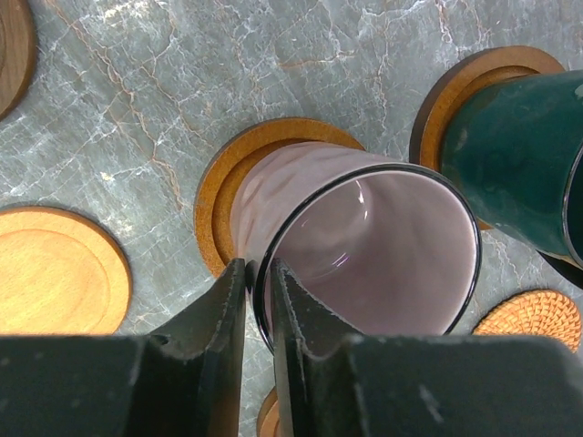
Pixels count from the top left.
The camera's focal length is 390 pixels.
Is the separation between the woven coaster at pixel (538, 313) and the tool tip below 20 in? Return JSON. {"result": true}
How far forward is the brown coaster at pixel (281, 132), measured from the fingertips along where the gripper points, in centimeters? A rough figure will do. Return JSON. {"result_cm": 8}
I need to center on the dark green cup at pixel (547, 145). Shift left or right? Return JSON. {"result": "right"}
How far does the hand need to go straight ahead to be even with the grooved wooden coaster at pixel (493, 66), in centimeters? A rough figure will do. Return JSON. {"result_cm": 12}
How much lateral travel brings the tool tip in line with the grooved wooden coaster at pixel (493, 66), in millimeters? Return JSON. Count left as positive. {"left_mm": -129}
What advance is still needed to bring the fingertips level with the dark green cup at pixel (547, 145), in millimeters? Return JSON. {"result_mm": 44}
